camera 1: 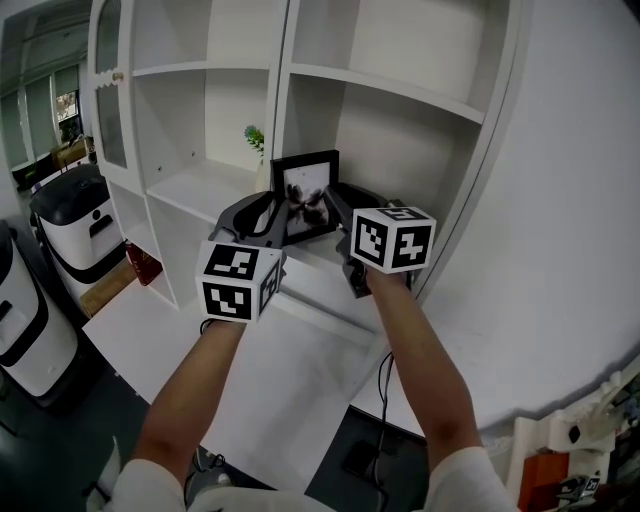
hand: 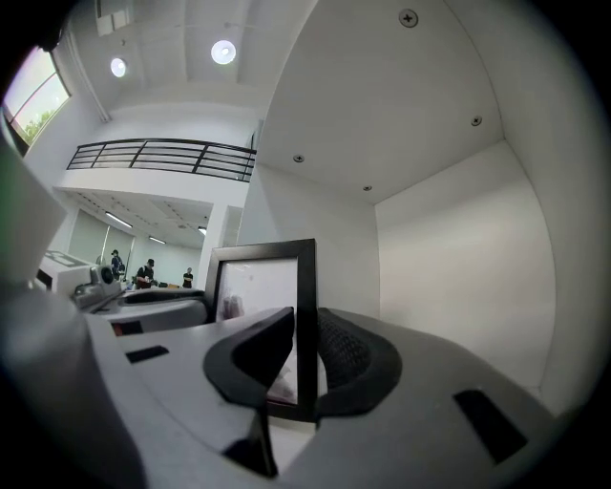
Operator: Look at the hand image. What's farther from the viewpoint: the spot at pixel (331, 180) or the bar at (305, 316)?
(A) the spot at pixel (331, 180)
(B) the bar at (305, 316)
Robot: A
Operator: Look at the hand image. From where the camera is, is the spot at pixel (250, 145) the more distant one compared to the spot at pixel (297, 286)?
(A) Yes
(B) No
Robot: A
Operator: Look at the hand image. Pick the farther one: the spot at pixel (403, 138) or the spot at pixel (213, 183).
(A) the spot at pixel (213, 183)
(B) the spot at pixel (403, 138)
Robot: A
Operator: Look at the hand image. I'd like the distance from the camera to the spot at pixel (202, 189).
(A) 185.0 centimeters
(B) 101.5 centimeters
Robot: A
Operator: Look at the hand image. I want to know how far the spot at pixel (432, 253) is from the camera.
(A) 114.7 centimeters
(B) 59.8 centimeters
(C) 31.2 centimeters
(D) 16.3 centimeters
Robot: D
